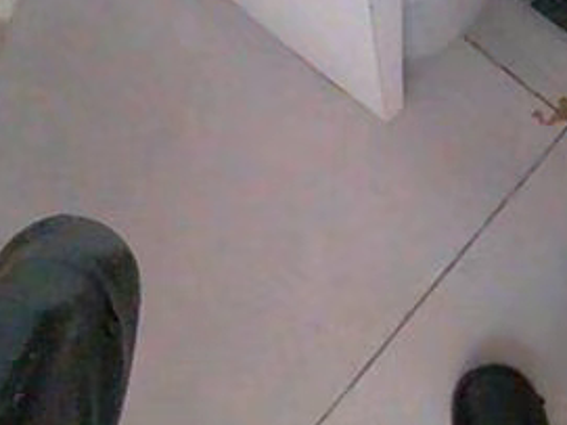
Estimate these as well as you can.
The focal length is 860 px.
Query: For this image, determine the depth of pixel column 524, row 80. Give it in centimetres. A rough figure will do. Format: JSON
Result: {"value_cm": 62}
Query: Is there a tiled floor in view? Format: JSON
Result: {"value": true}
